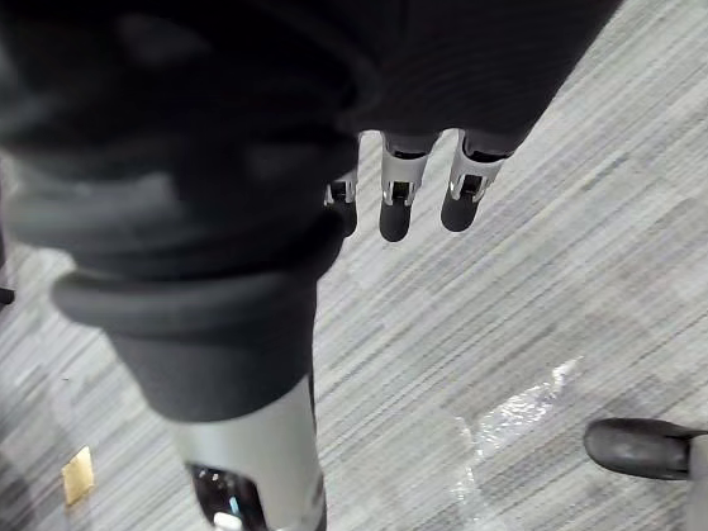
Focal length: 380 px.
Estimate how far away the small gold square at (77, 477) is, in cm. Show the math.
Actual span ≈ 11.5 cm
Edge pixels: (75, 455), (80, 499)
Apparent span = sqrt((80 - 75)^2 + (499 - 455)^2) = 44 px
Depth = focal length * actual span / apparent span = 380 * 11.5 / 44 = 99.3 cm
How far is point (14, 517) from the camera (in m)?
1.16
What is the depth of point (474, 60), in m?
0.07
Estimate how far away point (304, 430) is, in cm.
8.7
